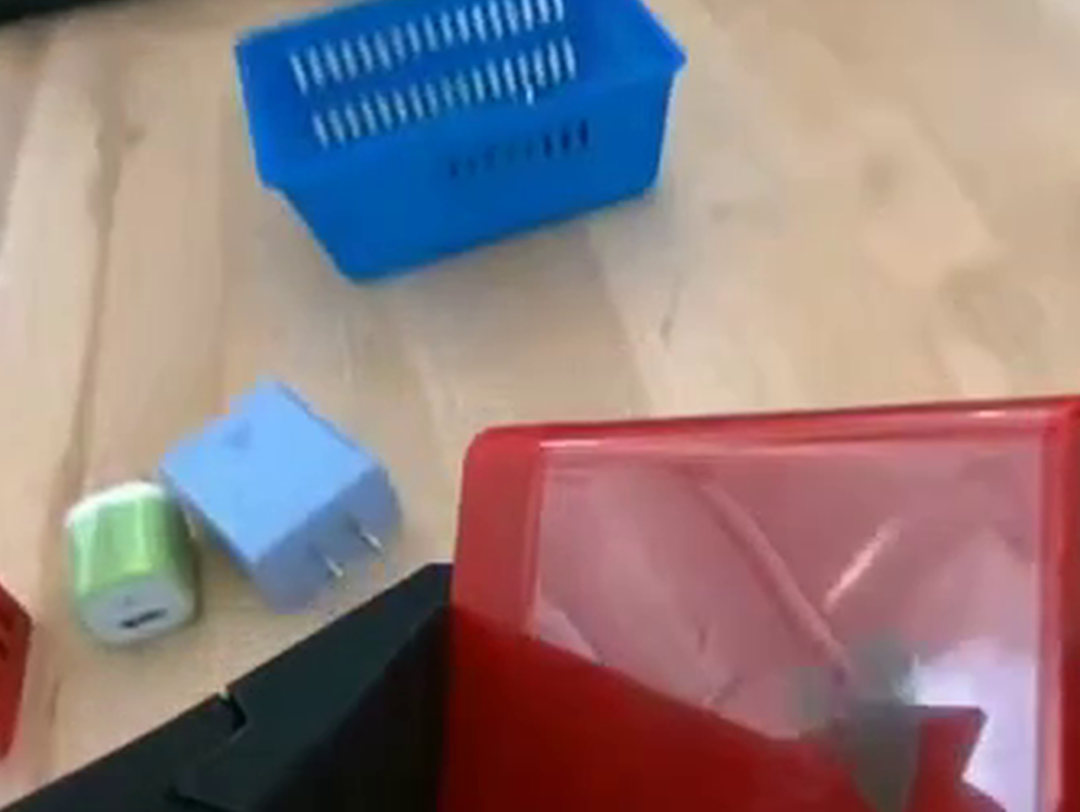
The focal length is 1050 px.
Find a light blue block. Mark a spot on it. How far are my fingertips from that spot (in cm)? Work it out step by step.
Where the fingertips would meet: pixel (749, 606), depth ≈ 10.9 cm
Light blue block: pixel (273, 480), depth ≈ 29.4 cm
Ahead = object depth − fingertip depth = 29.4 − 10.9 = 18.5 cm
Right of the fingertips ≈ -11.6 cm
Down from the fingertips ≈ -0.4 cm
Total distance = √(ahead² + right² + down²) = √(18.5² + (-11.6)² + (-0.4)²) = 21.8 cm
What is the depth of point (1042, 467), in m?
0.074
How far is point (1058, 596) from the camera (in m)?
0.071
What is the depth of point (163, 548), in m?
0.289
